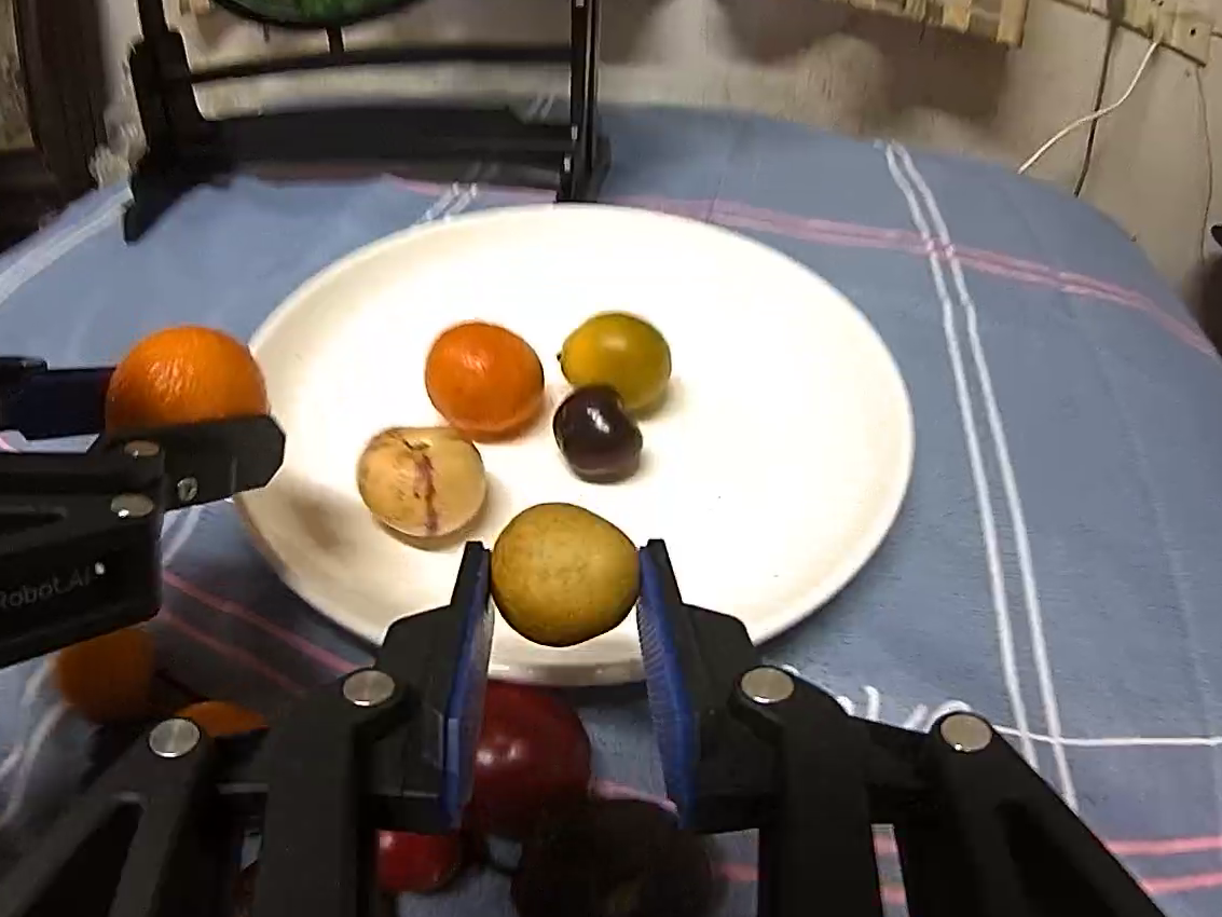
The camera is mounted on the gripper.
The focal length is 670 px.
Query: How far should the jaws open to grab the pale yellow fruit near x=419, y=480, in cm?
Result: Best guess: 4 cm.
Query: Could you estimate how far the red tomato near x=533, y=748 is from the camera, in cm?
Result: Somewhere near 14 cm.
